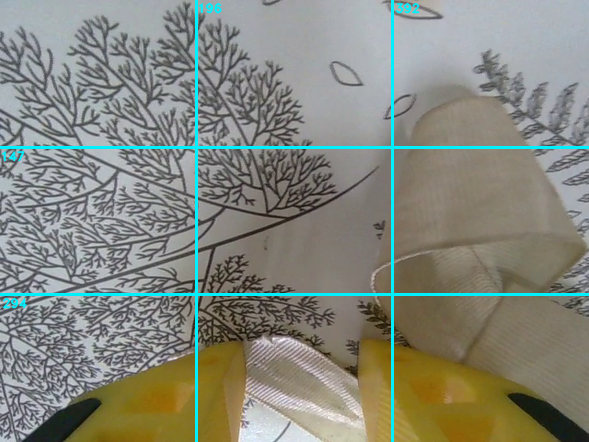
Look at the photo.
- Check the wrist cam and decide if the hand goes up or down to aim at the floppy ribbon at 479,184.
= up
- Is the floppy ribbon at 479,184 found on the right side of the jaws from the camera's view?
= Yes
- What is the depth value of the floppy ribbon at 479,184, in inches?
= 2.4
